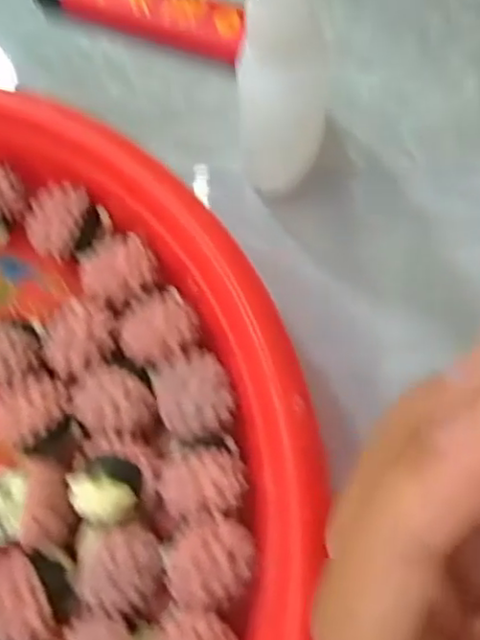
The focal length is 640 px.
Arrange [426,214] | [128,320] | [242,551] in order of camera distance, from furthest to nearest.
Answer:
1. [426,214]
2. [128,320]
3. [242,551]

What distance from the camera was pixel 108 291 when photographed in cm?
16.4

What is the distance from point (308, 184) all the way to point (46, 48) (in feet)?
0.327

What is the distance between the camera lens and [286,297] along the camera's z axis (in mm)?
174

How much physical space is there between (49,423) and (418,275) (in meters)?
0.104

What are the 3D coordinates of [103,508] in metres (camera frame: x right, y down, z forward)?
(-0.030, 0.042, 0.144)

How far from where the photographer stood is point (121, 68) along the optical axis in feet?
0.664

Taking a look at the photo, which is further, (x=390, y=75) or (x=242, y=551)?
(x=390, y=75)

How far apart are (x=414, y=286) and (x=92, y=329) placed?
0.285 feet

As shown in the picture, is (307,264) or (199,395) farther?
(307,264)

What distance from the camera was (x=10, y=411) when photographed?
6.11 inches

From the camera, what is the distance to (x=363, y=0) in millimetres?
202

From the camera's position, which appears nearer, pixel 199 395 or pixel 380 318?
pixel 199 395

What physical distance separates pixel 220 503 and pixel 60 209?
8.5cm

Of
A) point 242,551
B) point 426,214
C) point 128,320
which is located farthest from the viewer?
point 426,214

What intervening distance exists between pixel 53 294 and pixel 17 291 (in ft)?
0.035

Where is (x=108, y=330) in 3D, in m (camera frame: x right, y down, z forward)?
(-0.033, 0.002, 0.161)

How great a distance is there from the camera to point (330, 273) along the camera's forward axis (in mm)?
177

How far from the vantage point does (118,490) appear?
0.145 metres

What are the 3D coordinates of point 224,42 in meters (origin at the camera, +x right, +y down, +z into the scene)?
(-0.005, -0.085, 0.193)

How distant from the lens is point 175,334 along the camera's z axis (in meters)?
0.157

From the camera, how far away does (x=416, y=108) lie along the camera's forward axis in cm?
18.8
